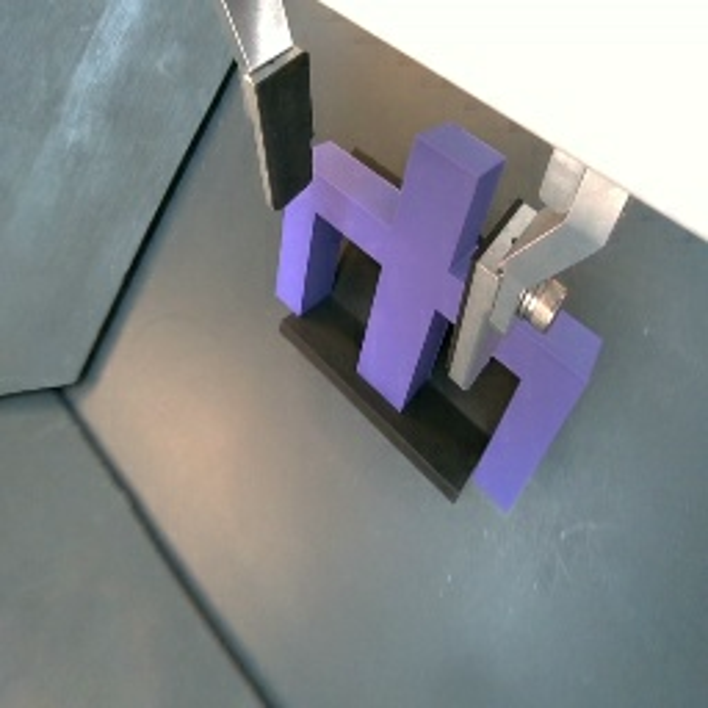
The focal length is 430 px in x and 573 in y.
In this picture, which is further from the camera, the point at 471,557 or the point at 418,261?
the point at 471,557

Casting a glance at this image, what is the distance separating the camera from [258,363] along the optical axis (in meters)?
0.293

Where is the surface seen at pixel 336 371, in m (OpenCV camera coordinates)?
(-0.006, 0.007, 0.233)

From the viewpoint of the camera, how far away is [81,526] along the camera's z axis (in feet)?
0.958

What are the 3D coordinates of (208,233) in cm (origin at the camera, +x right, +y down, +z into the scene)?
(-10.2, -6.7, 31.9)

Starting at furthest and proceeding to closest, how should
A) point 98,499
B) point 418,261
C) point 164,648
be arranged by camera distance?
1. point 98,499
2. point 164,648
3. point 418,261

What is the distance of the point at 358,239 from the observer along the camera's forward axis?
0.208m

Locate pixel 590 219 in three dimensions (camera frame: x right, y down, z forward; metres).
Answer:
(0.046, -0.019, 0.082)

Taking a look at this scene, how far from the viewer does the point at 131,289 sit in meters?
0.338

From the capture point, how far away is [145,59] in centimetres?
30.4

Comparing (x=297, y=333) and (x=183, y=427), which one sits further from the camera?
(x=183, y=427)

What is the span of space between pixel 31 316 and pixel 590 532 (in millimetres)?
381

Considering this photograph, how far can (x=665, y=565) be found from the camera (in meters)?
0.206

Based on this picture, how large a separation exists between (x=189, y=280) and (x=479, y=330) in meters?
0.259

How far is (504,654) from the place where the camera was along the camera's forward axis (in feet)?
0.737

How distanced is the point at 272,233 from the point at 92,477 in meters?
0.187

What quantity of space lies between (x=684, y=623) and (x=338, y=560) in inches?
6.83

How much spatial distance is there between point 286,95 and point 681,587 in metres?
0.240

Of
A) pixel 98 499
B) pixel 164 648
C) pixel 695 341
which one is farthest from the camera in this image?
pixel 98 499

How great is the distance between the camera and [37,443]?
319mm

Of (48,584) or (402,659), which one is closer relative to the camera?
(402,659)

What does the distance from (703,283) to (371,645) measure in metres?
0.227

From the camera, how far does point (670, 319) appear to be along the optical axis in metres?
0.217
